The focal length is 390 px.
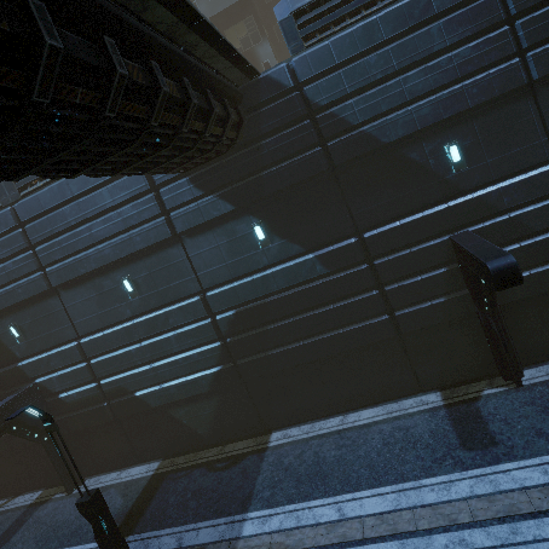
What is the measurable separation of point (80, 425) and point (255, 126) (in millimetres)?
14431

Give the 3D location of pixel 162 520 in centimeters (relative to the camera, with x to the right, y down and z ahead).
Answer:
(-364, 789, 1327)

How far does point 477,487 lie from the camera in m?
9.77

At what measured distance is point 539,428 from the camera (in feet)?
34.7

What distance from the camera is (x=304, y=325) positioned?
13.8 meters

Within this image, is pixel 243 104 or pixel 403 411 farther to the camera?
pixel 403 411

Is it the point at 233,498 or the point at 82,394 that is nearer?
the point at 233,498

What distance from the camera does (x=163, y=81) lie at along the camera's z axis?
6582mm

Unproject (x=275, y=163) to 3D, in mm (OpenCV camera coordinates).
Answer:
(8, -3707, 12552)

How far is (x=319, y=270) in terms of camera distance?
1317cm

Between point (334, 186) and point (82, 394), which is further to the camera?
point (82, 394)

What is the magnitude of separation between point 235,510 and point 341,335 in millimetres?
6233

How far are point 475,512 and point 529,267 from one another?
7.05 m

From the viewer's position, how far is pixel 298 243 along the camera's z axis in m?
13.3

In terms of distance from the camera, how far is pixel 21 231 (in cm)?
1512

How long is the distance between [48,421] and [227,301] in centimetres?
632

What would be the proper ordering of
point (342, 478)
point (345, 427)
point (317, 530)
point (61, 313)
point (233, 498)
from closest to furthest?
point (317, 530), point (342, 478), point (233, 498), point (345, 427), point (61, 313)

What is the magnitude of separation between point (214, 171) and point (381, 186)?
5.56m

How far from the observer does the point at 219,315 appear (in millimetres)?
14488

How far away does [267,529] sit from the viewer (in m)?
11.2

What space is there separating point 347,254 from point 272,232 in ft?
8.70

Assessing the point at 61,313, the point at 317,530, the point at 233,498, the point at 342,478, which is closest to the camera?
the point at 317,530

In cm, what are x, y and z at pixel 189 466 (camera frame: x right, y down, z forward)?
(-330, 728, 1558)
